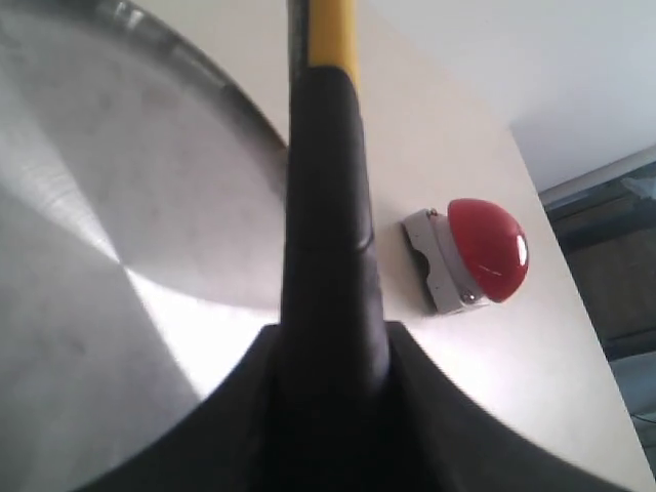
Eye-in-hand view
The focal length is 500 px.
Prompt: Could you estimate how far the spot at pixel (453,280) is from the camera in meters? Answer in a sentence.
Response: It's roughly 0.380 m from the lens.

Prompt: between the spot at pixel (589,189) and the spot at pixel (406,198) which is further from camera
Answer in a sentence.
Response: That's the spot at pixel (589,189).

Prompt: How far are the spot at pixel (542,372) and the spot at pixel (320,263) from each other in meters? Tell me briefly.
Response: Just about 0.535 m.

Prompt: Distance from the spot at pixel (453,280) to the spot at pixel (342,294) in meters? Answer in a sentence.
Response: It comes to 0.310 m.

Prompt: Can you tell how far the spot at pixel (320,263) is from the camera in meters? Answer in a sentence.
Response: The depth is 0.088 m.

Prompt: Quick one: depth of the spot at pixel (342,294) in meters? Tell me briefly.
Response: Maybe 0.086 m.

Prompt: Report the depth value at the spot at pixel (542,372). Use meters. Tell me briefly.
Response: Approximately 0.545 m.

